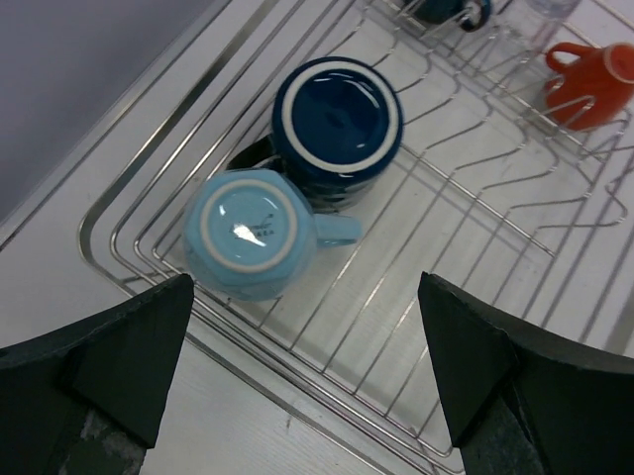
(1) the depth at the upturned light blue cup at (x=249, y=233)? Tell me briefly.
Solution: The upturned light blue cup at (x=249, y=233) appears at a camera distance of 0.191 m.
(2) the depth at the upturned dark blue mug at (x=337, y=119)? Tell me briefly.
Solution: The upturned dark blue mug at (x=337, y=119) appears at a camera distance of 0.233 m.
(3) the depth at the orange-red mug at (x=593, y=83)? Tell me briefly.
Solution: The orange-red mug at (x=593, y=83) appears at a camera distance of 0.312 m.
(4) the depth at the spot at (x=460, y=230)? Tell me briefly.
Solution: The spot at (x=460, y=230) appears at a camera distance of 0.353 m.
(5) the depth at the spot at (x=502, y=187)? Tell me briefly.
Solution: The spot at (x=502, y=187) appears at a camera distance of 0.365 m.
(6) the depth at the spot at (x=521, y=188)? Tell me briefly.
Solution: The spot at (x=521, y=188) appears at a camera distance of 0.368 m.
